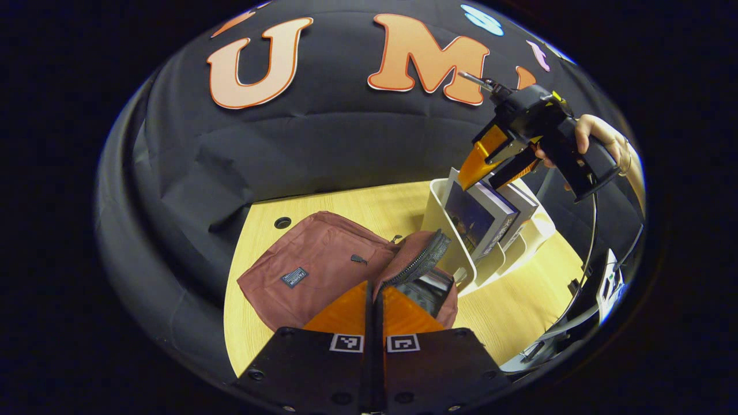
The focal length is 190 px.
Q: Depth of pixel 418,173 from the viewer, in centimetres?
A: 64 cm.
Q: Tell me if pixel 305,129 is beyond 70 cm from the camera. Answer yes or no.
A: No.
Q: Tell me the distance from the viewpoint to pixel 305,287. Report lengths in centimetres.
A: 29 cm.
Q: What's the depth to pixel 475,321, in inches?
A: 11 in.
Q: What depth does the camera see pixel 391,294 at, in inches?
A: 5 in.
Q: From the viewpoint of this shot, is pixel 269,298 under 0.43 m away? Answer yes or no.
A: Yes.
